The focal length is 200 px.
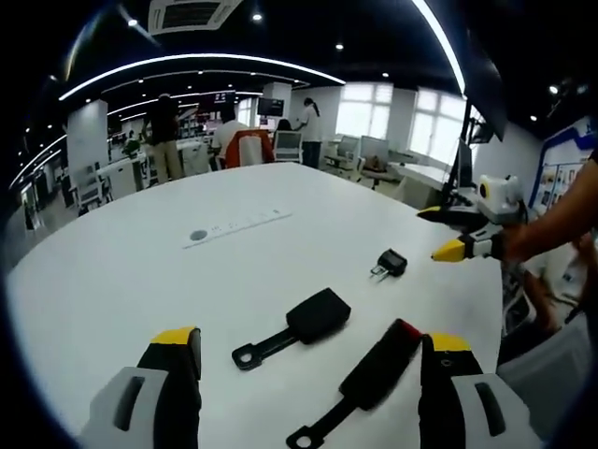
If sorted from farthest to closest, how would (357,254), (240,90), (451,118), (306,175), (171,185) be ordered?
(240,90) > (451,118) > (306,175) > (171,185) > (357,254)

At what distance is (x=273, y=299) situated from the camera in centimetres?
27.2

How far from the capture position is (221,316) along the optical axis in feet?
0.76

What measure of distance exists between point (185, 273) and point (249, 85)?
7367 mm

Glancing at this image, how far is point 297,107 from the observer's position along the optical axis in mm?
5651

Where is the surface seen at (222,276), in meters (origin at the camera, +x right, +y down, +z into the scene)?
(-0.138, 0.053, 0.297)

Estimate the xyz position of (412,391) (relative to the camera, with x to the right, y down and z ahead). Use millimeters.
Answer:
(121, 172, 160)

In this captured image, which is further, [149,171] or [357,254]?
[149,171]

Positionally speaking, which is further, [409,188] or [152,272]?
[409,188]

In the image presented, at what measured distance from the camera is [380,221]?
21.40 inches

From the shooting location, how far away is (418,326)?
244 millimetres

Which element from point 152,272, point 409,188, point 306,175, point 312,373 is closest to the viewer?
point 312,373

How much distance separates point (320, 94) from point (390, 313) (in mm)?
6697

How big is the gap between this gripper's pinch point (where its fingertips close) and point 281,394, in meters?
0.11

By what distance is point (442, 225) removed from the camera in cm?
59.1

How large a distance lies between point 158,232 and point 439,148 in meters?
4.93

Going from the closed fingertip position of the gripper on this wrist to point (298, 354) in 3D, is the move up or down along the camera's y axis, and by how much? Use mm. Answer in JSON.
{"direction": "down", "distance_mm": 69}

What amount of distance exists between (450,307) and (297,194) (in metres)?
0.56

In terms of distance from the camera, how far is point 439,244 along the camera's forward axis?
46.9 cm

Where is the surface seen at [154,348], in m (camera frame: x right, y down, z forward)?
(-0.075, 0.051, 0.065)

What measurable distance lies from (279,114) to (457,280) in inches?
187.48

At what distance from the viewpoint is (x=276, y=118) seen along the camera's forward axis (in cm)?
393.2

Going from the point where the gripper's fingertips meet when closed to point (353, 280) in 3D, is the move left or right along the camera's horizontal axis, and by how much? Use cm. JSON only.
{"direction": "right", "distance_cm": 7.2}

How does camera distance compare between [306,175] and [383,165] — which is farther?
[383,165]

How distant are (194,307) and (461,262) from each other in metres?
0.58

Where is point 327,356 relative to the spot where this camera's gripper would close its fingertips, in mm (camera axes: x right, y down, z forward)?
(18, 73, 89)

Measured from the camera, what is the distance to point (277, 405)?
148 mm
